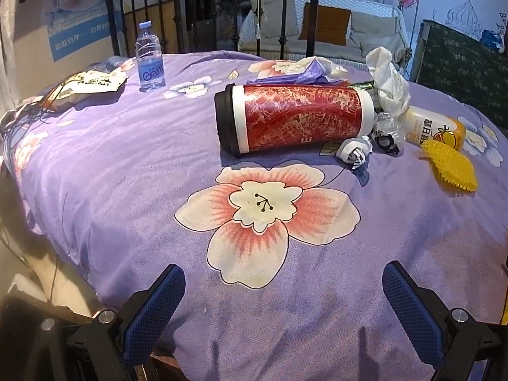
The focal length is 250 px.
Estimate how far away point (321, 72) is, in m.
0.33
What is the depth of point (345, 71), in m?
0.34
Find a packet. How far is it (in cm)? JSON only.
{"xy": [91, 81], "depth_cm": 43.3}
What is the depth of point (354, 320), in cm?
15.5
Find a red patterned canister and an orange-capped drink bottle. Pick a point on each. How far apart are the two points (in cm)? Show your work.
Red patterned canister: at (294, 118), depth ≈ 24.9 cm
Orange-capped drink bottle: at (436, 127), depth ≈ 30.7 cm
Difference across the image ≈ 21.7 cm
Depth difference = 30.7 − 24.9 = 5.8 cm
Distance = √(difference across the image² + depth difference²) = √(21.7² + 5.8²) = 22.5 cm
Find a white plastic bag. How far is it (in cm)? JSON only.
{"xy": [388, 81], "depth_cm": 29.7}
